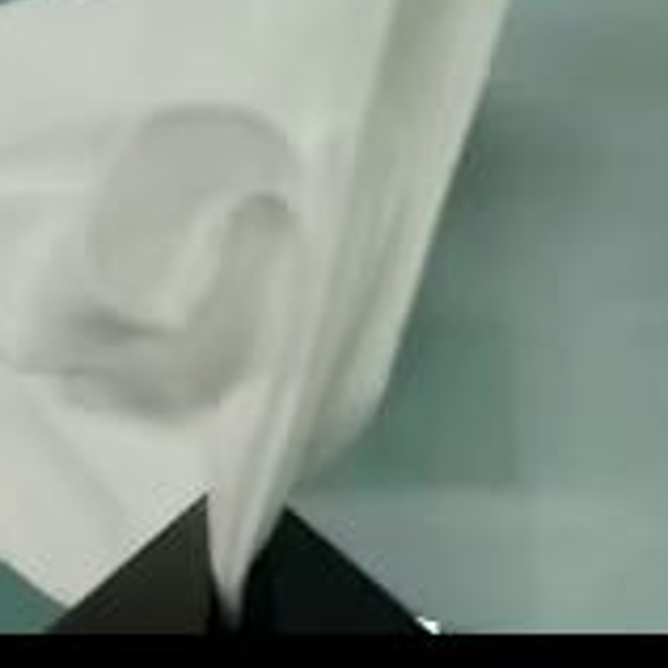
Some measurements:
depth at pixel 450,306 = 0.211 meters
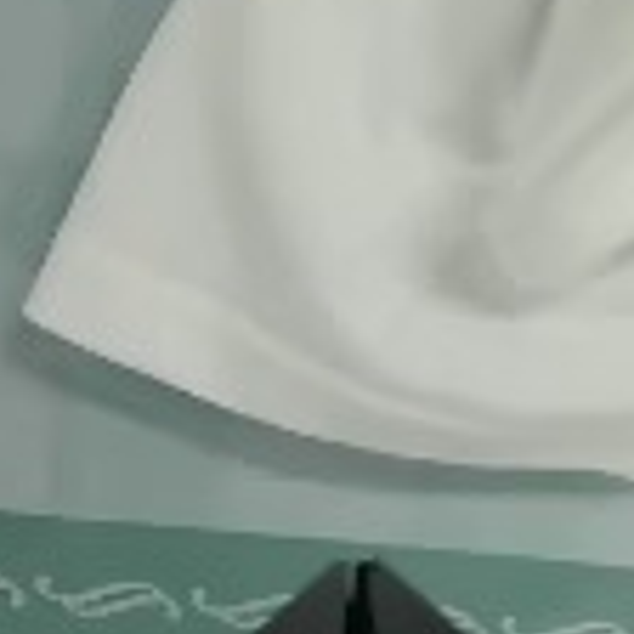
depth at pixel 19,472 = 0.299 meters
